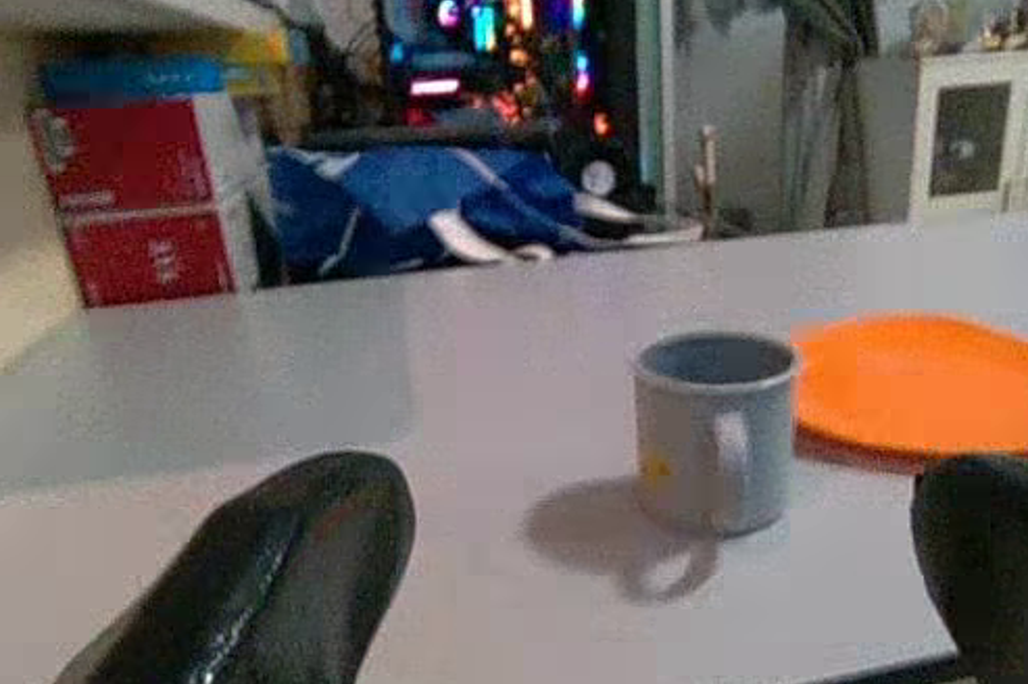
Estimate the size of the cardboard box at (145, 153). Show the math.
True span ≈ 23.2 cm
Edges: (43, 163), (257, 144)
Span in pixels = √((257 − 43)² + (163 − 144)²) = 215 px
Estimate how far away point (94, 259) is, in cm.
84.2
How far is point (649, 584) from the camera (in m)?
0.36
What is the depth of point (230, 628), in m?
0.06
